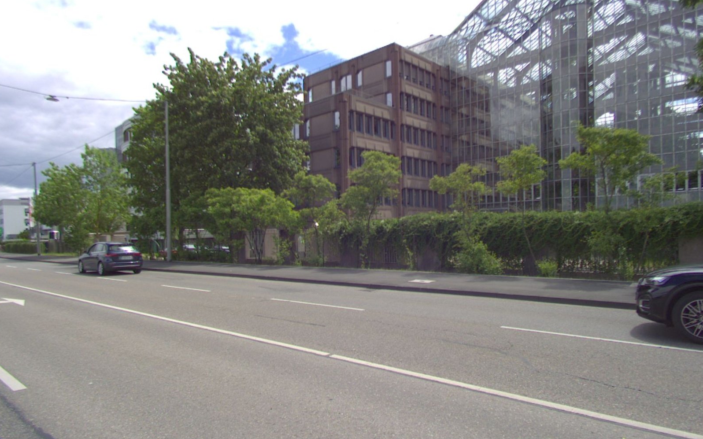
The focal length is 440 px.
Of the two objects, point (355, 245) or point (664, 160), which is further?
point (355, 245)

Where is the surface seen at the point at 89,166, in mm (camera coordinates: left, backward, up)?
(24724, -41381, 4875)

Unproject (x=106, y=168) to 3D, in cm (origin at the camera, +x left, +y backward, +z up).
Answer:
(2361, -4236, 475)

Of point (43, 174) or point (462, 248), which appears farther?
point (43, 174)

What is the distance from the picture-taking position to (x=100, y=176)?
4250 cm

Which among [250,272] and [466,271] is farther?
[250,272]

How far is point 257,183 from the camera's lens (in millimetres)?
32248

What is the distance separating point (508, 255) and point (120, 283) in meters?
14.9

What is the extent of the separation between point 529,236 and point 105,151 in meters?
42.1

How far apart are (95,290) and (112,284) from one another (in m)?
2.40

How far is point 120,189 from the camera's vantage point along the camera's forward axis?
42.1 m

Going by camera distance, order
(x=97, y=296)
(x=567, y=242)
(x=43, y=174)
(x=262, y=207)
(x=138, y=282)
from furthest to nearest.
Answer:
(x=43, y=174), (x=262, y=207), (x=138, y=282), (x=567, y=242), (x=97, y=296)

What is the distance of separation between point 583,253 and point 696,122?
2864cm

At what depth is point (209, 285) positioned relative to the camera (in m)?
15.2

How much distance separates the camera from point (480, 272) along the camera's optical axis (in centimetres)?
1534

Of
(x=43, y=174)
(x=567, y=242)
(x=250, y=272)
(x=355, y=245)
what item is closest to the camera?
(x=567, y=242)

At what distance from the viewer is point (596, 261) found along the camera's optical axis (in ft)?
49.4

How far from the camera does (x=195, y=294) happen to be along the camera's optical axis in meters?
12.6

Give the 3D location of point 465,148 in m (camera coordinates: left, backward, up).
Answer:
(-12.30, -47.63, 7.46)

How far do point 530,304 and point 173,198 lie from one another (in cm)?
3035

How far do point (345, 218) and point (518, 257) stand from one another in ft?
24.1

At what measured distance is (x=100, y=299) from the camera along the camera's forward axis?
38.3ft

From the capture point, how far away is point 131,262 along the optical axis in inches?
772
